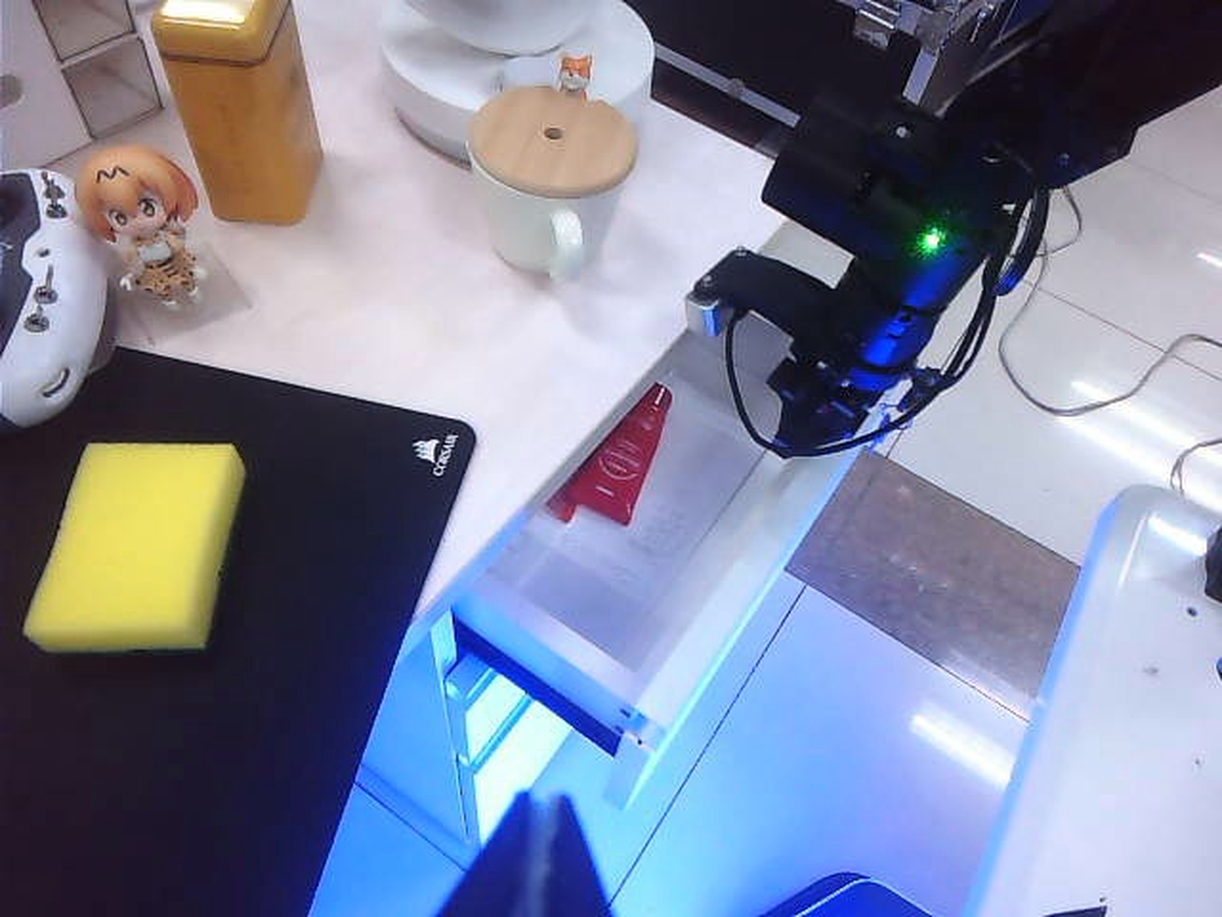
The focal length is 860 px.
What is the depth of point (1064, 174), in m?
0.364
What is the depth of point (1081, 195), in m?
1.990
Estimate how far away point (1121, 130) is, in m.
0.341
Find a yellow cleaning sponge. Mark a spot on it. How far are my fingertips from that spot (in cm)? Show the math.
Where the fingertips would meet: at (542, 808), depth ≈ 9.5 cm
Yellow cleaning sponge: at (134, 545), depth ≈ 39.6 cm
Forward = object depth - fingertip depth = 39.6 - 9.5 = 30.1 cm
Right of the fingertips ≈ -21.5 cm
Down from the fingertips ≈ 0.1 cm
Distance = √(forward² + right² + down²) = √(30.1² + (-21.5)² + 0.1²) = 37.0 cm
